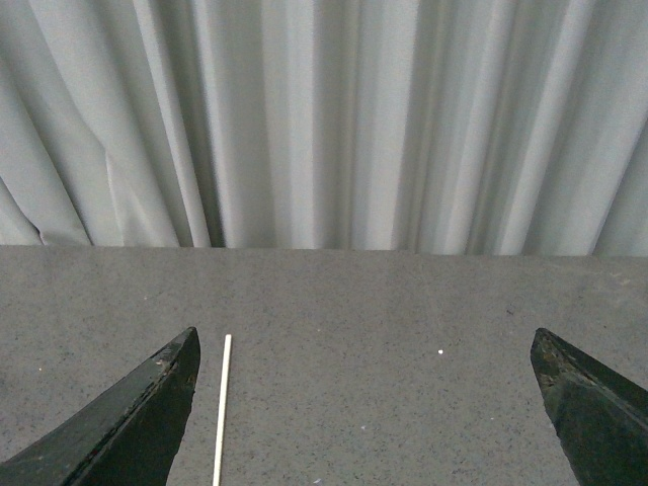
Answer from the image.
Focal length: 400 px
1. How far back from the lens is the chopstick at [221, 406] (cm)? Tell me briefly.
Close to 40.9 cm.
2. Judging by depth only, is the spot at pixel [105, 93] nearer to the viewer than the spot at pixel [434, 212]? Return a boolean.
True
3. For the log: distance between the spot at pixel [330, 282] and the chopstick at [221, 406] (cm)? Tell me briefly.
Best guess: 25.3 cm.
4. Kindly provide the distance between the spot at pixel [584, 155] and the spot at pixel [105, 93]. In cm, please. Tell me briefly.
Just about 70.5 cm.
